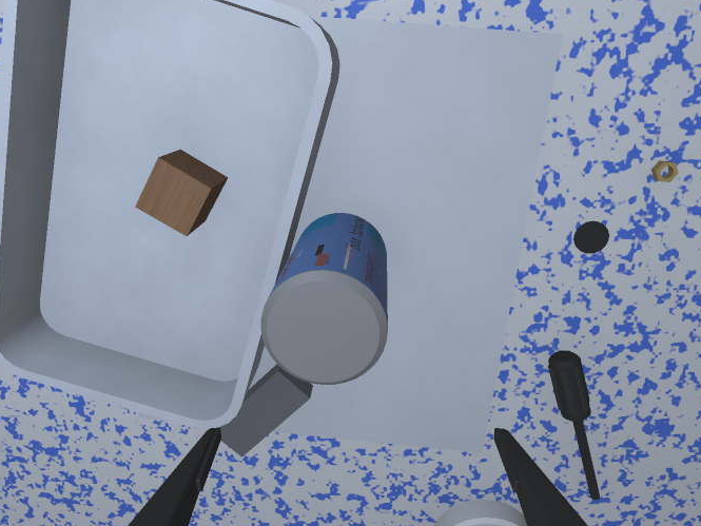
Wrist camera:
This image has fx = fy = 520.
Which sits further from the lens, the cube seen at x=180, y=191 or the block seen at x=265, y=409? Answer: block
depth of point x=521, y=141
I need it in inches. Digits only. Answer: 13.5
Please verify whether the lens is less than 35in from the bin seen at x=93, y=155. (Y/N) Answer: Y
